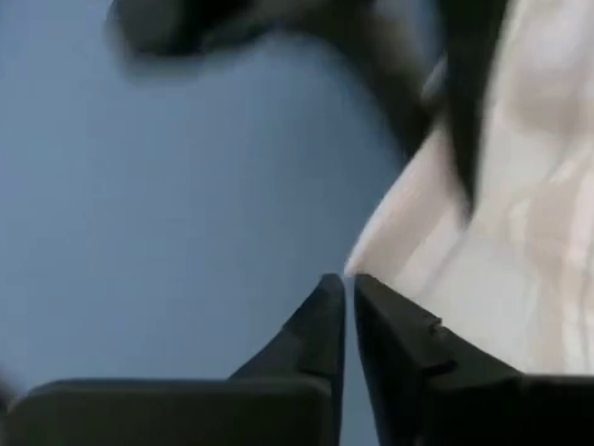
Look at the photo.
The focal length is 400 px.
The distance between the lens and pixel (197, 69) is 26.0 cm.
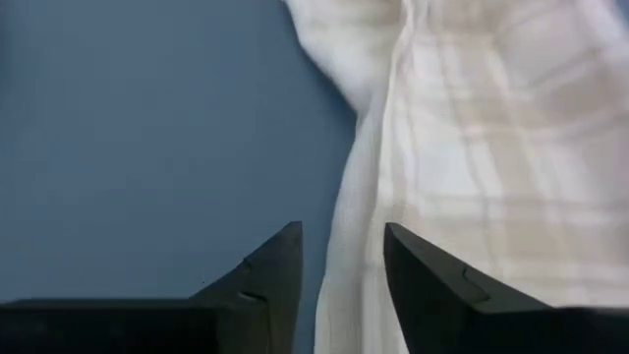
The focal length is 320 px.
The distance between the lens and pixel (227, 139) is 17.6 cm.
